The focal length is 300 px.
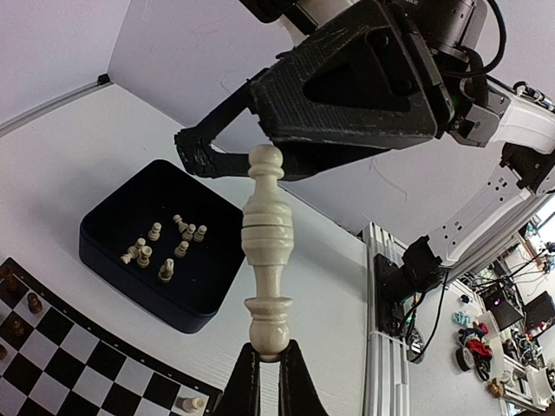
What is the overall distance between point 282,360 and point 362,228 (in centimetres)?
65.9

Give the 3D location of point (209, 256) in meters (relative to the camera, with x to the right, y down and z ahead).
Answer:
(-0.087, 0.078, 0.415)

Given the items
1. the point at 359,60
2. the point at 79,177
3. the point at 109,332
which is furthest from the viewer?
the point at 79,177

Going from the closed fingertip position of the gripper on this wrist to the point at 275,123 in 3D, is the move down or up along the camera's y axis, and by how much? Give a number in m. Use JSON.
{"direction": "up", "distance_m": 0.074}

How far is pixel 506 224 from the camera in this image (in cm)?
57.3

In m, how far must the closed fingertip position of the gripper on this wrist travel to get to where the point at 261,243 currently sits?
0.04

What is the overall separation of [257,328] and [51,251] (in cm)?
33.2

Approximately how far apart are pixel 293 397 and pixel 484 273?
3427 mm

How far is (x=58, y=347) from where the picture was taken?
0.704 ft

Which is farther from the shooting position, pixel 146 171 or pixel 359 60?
pixel 146 171

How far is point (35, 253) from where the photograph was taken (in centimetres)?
27.2

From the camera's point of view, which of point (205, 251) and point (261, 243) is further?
point (205, 251)

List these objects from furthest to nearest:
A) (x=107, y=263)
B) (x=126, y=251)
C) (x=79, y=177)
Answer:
1. (x=79, y=177)
2. (x=126, y=251)
3. (x=107, y=263)

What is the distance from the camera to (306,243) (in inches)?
21.82

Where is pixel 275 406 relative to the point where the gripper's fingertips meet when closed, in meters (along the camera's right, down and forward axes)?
(0.007, 0.197, 0.211)

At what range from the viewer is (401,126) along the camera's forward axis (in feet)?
0.32

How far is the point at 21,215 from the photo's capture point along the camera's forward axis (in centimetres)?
28.8

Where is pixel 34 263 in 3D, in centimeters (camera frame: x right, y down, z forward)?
(-27.4, 7.0, 26.4)

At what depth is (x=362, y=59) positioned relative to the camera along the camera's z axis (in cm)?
10.6

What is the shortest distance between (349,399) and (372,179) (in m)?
0.45

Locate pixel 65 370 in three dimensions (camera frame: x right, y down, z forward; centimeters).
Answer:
(-19.5, 16.0, 20.4)

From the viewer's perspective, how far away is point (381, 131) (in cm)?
9.4

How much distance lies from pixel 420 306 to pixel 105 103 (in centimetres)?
81.6

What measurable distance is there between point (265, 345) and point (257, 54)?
56.1 centimetres

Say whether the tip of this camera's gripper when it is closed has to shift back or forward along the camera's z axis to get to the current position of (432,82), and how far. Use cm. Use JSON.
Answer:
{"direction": "forward", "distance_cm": 1.9}

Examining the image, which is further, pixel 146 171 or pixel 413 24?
pixel 146 171

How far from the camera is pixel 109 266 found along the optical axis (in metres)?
0.28
